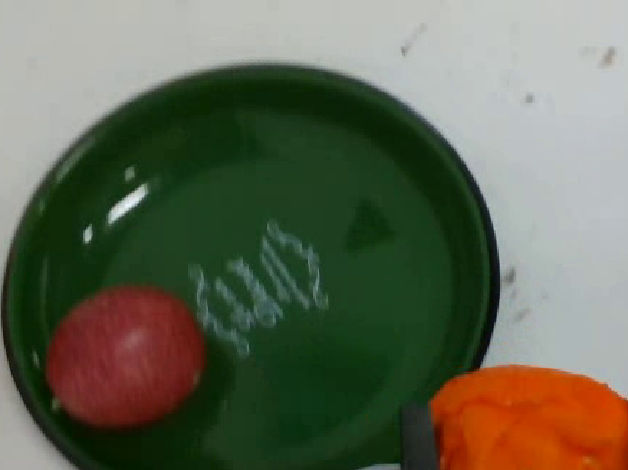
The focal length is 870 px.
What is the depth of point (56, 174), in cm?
41.2
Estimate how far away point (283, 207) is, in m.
0.431
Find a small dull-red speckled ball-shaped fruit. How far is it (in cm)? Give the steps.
Location: (125, 355)
Endpoints: (125, 286), (125, 429)
Apparent span = 429 − 286 = 143 px
True span ≈ 6.0 cm
Distance = focal length × true span / apparent span = 870 × 6.0 / 143 = 36.5 cm
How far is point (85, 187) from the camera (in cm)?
42.1
